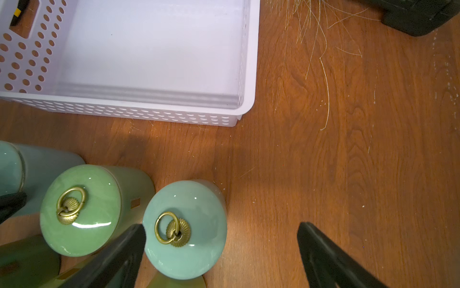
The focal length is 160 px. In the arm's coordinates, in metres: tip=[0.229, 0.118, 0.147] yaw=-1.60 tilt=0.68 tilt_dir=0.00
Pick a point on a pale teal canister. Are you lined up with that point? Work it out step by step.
Pale teal canister: pixel (185, 229)
Spot straight below the gripper: (225, 214)
Offset right in the picture ≈ -0.034 m
Offset up in the picture ≈ -0.009 m
Picture right, in the arm's axes = (cos(yaw), sin(yaw)) = (cos(-1.60), sin(-1.60)) = (-0.029, -1.000)
Picture up, in the arm's axes = (-sin(yaw), cos(yaw)) = (1.000, -0.029)
Move = offset right × picture right + offset up × picture up = -0.034 × (-0.029, -1.000) + (-0.009) × (1.000, -0.029) = (-0.008, 0.034) m
New position = tip + move = (0.229, 0.118) + (-0.008, 0.034) = (0.221, 0.152) m
Distance to move = √((-0.008)² + 0.034²) = 0.035 m
Lined up (within 0.02 m)? 0.035 ≥ 0.02, so no
